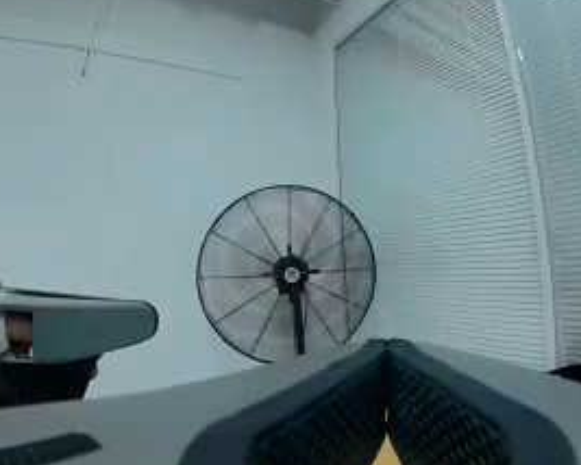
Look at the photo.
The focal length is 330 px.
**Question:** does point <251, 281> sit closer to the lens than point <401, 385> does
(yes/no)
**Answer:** no

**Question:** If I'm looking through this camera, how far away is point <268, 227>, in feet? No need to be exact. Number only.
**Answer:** 5

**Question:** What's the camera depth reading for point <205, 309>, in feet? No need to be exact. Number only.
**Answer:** 4

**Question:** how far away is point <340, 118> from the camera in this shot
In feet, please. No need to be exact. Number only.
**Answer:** 6

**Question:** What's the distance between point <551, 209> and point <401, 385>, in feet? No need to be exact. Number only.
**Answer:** 3

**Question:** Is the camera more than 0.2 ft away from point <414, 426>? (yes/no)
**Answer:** yes

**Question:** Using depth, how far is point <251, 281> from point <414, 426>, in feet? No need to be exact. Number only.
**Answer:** 5

